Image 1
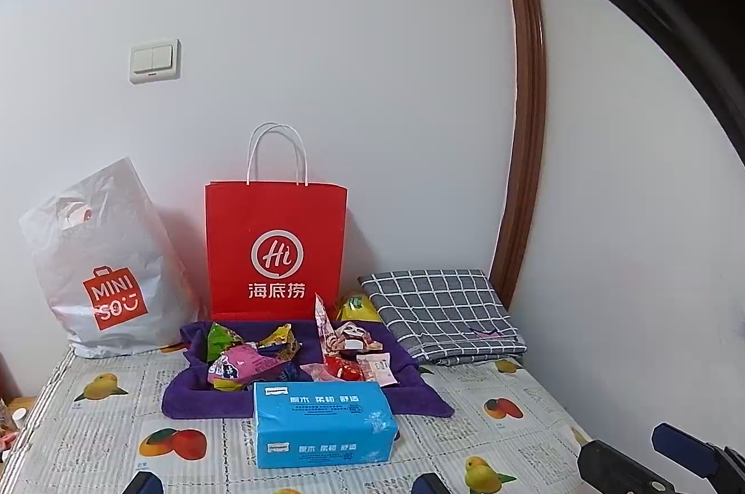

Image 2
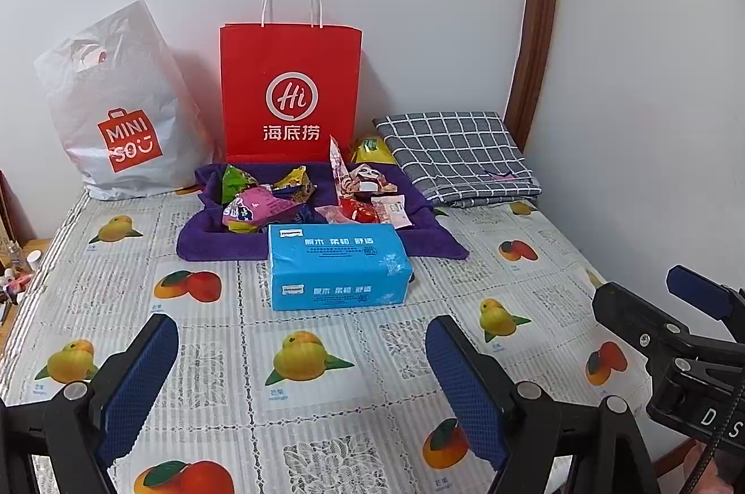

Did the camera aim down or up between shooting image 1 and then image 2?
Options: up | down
down
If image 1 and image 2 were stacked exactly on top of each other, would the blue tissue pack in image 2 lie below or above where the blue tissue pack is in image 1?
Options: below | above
above
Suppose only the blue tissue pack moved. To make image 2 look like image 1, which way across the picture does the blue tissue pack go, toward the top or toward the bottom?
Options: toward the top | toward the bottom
toward the bottom
